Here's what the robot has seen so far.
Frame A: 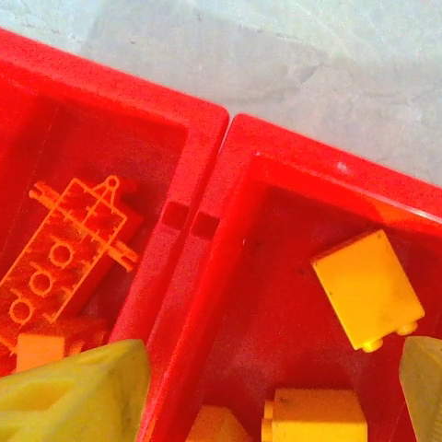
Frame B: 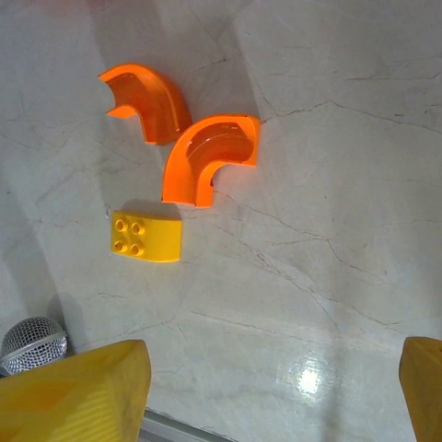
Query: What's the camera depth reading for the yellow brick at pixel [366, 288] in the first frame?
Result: Estimated at 14.4 centimeters.
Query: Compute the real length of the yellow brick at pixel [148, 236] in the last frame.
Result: Somewhere around 5.7 centimeters.
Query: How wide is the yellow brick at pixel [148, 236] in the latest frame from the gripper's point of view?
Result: 3.4 centimeters
